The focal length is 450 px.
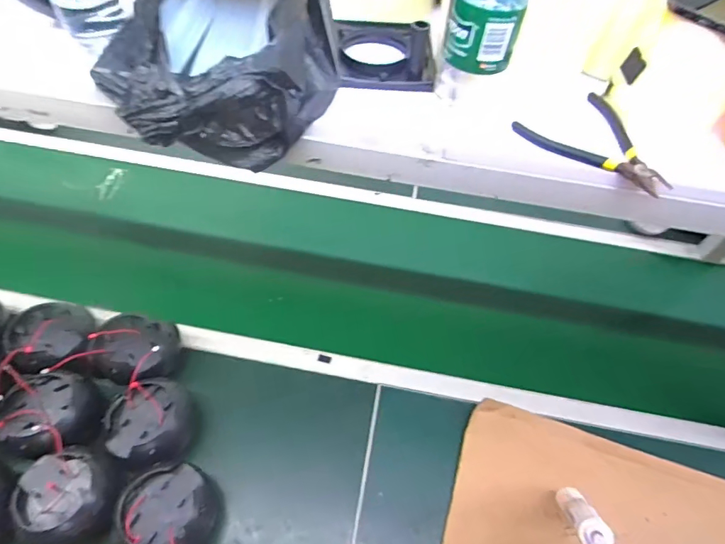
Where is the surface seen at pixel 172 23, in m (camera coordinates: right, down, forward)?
(-0.215, -0.281, 0.513)

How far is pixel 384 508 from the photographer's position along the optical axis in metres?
0.692

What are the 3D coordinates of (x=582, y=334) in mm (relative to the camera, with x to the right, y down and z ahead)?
(643, 182, 1323)

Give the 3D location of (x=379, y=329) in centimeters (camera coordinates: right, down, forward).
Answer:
(4.4, 14.6, 114.2)

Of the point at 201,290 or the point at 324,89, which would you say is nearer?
the point at 324,89

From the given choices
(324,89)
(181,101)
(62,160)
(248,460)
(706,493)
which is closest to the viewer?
(181,101)

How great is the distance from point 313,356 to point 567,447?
44.8 cm

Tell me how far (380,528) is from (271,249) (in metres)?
0.709

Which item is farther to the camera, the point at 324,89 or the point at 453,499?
the point at 453,499

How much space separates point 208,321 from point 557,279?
2.964ft

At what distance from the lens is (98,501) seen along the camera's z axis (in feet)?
2.049

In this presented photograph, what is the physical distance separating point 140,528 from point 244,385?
284 mm

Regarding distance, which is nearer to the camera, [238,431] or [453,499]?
[453,499]

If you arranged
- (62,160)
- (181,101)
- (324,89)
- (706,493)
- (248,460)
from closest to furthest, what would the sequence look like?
1. (181,101)
2. (324,89)
3. (706,493)
4. (248,460)
5. (62,160)

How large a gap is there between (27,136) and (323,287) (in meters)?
0.846

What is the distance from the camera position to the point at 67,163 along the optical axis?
1198 mm

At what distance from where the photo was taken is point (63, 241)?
1.139m

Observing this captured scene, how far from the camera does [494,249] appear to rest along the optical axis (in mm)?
1061

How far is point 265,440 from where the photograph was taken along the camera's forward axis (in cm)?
83.5

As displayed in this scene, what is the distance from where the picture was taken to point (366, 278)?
109.4 centimetres

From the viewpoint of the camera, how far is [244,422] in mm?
838

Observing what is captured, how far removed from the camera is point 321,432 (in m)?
0.822

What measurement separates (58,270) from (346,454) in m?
0.874
